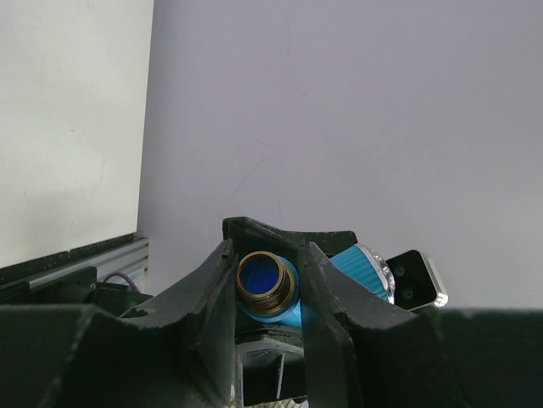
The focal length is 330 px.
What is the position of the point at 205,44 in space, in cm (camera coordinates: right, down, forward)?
(-14.0, -34.1, 68.8)

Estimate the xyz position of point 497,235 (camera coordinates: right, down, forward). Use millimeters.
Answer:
(464, 55, 682)

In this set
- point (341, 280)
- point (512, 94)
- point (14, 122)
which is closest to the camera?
point (341, 280)

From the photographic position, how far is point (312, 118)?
2.259 feet

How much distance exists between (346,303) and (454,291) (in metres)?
0.751

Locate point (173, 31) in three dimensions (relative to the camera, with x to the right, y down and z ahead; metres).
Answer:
(-0.209, -0.372, 0.691)

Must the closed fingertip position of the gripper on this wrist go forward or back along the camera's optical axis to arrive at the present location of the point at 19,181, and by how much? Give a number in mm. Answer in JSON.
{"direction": "forward", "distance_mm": 256}

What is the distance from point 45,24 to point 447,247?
2.553 ft

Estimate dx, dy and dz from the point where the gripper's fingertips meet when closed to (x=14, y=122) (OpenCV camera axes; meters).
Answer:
(-0.304, -0.119, 0.239)

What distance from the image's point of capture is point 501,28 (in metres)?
0.623

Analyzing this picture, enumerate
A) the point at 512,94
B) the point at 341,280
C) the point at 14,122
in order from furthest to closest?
the point at 512,94, the point at 14,122, the point at 341,280

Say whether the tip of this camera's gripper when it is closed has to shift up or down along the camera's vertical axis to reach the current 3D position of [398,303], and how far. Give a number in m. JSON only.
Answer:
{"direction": "down", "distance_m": 0.053}

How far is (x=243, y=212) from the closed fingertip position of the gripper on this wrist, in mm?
591

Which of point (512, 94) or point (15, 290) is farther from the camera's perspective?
point (512, 94)

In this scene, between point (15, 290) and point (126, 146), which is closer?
point (15, 290)

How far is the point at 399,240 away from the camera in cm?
70.6

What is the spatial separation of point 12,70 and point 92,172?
194 millimetres

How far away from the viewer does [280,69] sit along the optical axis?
2.232ft

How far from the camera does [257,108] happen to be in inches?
27.48

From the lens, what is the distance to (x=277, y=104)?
27.24 inches

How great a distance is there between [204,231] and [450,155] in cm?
54.3

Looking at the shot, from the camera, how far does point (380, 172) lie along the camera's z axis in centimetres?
68.9

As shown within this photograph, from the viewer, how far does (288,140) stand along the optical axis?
701 millimetres

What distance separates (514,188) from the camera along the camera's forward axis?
66.4 cm

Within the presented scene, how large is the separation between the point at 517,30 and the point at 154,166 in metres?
0.771

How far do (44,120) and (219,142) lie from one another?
341 mm

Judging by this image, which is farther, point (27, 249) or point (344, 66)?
point (344, 66)
